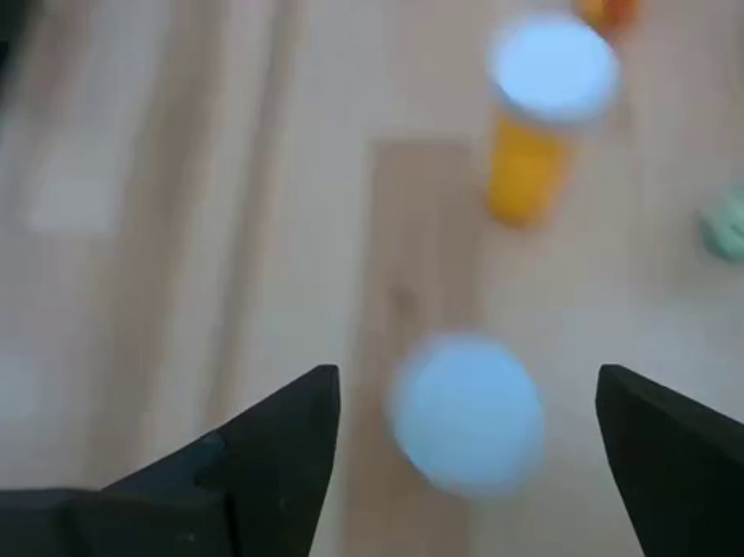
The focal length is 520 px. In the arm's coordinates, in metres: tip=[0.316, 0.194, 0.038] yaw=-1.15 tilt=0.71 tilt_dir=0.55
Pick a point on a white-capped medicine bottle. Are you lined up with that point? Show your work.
White-capped medicine bottle: at (466, 412)
Spot straight below the gripper: (459, 380)
Offset right in the picture ≈ 0.001 m
Offset up in the picture ≈ -0.009 m
Picture right, in the arm's axes = (cos(yaw), sin(yaw)) = (cos(-1.15), sin(-1.15)) = (0.408, -0.913)
Picture up, in the arm's axes = (-sin(yaw), cos(yaw)) = (0.913, 0.408)
Move = offset right * picture right + offset up * picture up = 0.001 * (0.408, -0.913) + (-0.009) * (0.913, 0.408) = (-0.008, -0.005) m
New position = tip + move = (0.316, 0.194) + (-0.008, -0.005) = (0.308, 0.189) m
Distance to move = sqrt((-0.008)^2 + (-0.005)^2) = 0.009 m
Lined up (within 0.02 m)? 0.009 < 0.02, so yes
